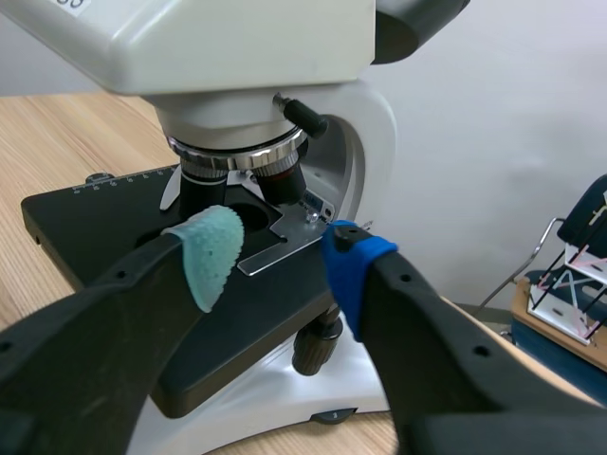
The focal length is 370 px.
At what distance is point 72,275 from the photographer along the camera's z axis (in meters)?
0.158

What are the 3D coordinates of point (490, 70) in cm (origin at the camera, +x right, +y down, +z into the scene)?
(50.6, -43.3, 102.6)

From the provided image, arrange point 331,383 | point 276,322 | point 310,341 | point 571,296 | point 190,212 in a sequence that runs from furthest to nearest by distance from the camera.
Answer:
point 571,296 > point 331,383 > point 310,341 > point 190,212 > point 276,322

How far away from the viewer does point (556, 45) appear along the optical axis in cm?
95.9

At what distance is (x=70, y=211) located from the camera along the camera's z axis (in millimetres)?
185

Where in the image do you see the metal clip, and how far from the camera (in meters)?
[285, 242], 0.209 meters

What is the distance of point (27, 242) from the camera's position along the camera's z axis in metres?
0.398

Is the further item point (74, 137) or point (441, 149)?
point (441, 149)

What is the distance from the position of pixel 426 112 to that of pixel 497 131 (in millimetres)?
221

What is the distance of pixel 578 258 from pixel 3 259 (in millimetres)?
1182

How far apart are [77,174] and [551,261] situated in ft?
4.533

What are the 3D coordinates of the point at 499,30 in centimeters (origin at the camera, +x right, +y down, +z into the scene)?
(50.1, -51.5, 96.8)

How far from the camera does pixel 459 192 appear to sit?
4.102 ft

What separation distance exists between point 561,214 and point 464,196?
0.315 m

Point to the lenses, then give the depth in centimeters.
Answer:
(203, 189), 18.8 centimeters

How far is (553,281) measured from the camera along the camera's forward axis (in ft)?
3.370

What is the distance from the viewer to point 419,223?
4.444 feet

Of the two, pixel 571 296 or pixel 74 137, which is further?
pixel 571 296

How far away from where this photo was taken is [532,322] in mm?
971
